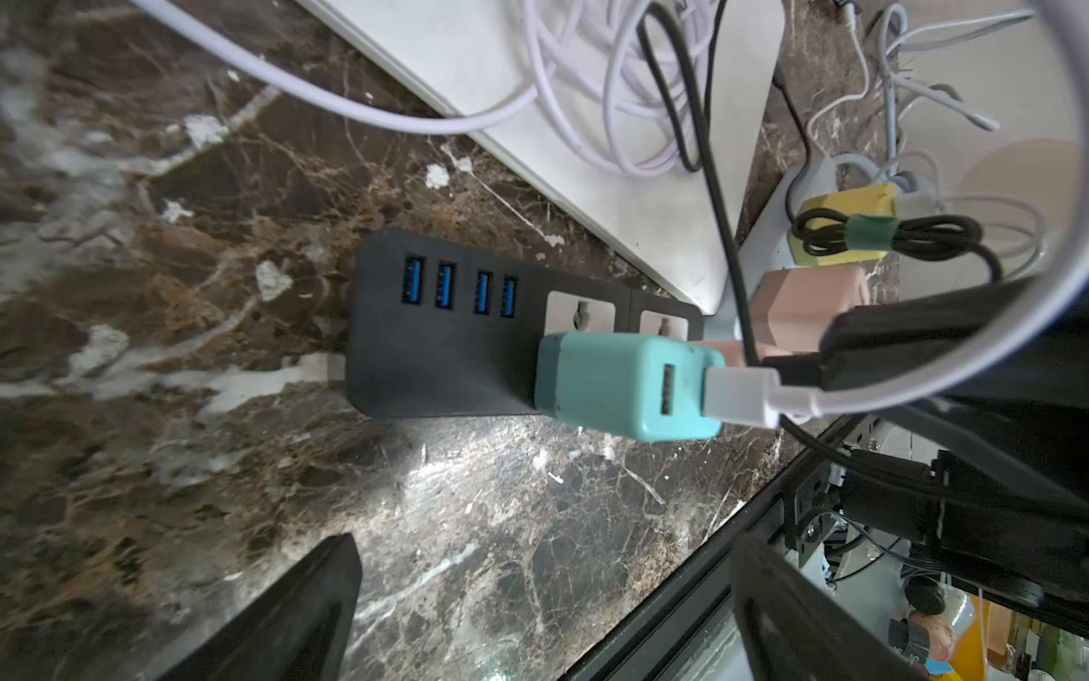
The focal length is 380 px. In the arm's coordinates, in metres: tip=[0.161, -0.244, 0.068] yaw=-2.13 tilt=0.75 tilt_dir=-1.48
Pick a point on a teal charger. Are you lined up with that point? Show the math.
Teal charger: at (621, 384)
Going straight down, the gripper lands at: (443, 477)
Offset right in the image ≈ 0.019 m
Offset up in the image ≈ 0.039 m
Image right, in the arm's axes = (cos(yaw), sin(yaw)) = (cos(-2.13), sin(-2.13)) = (-0.531, -0.848)
Image up, in the arm's axes = (-sin(yaw), cos(yaw)) = (0.848, -0.531)
Move = offset right * image right + offset up * image up = 0.019 * (-0.531, -0.848) + 0.039 * (0.848, -0.531) = (0.023, -0.037) m
Goal = tip + move = (0.161, -0.244) + (0.023, -0.037) = (0.184, -0.281) m
Length of the move = sqrt(0.023^2 + (-0.037)^2) = 0.044 m
Lined up (within 0.02 m)? 0.044 >= 0.02, so no
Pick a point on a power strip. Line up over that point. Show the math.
Power strip: at (455, 310)
Going straight down, the gripper lands at: (443, 477)
Offset right in the image ≈ -0.009 m, after correcting for the viewing angle (in raw pixels, the point is right of the landing spot)
Offset up in the image ≈ 0.057 m
Image right, in the arm's axes = (cos(yaw), sin(yaw)) = (cos(-2.13), sin(-2.13)) = (-0.531, -0.848)
Image up, in the arm's axes = (-sin(yaw), cos(yaw)) = (0.848, -0.531)
Move = offset right * image right + offset up * image up = -0.009 * (-0.531, -0.848) + 0.057 * (0.848, -0.531) = (0.053, -0.023) m
Goal = tip + move = (0.161, -0.244) + (0.053, -0.023) = (0.214, -0.267) m
Length of the move = sqrt(0.053^2 + (-0.023)^2) = 0.058 m
Lined up before the move (within 0.02 m)? 0.058 >= 0.02, so no
